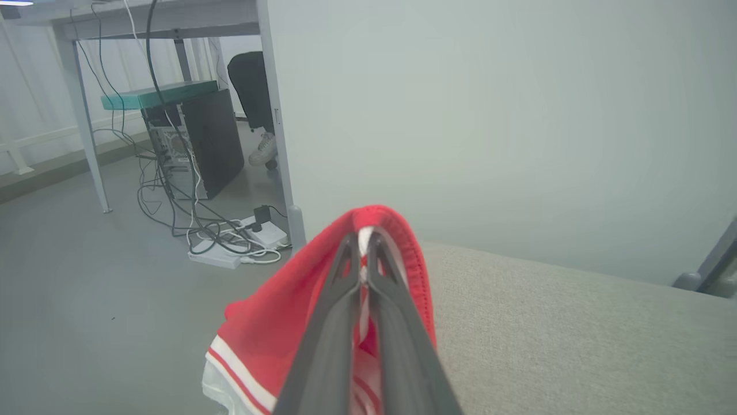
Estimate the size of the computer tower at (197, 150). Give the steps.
True size ≈ 46.1 cm
Edges: (185, 100), (209, 198)
Apparent size = √((209 − 185)² + (198 − 100)²) = 101 px
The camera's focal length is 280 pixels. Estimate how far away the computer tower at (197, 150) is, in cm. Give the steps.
Depth = focal length × true size ÷ apparent size = 280 × 46.1 ÷ 101 = 127.8 cm
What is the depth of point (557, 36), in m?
0.464
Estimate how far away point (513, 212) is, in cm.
63.3
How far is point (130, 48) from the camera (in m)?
2.035
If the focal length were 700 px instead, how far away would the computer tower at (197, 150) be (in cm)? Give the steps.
Depth = focal length × true size ÷ apparent size = 700 × 46.1 ÷ 101 = 319.5 cm
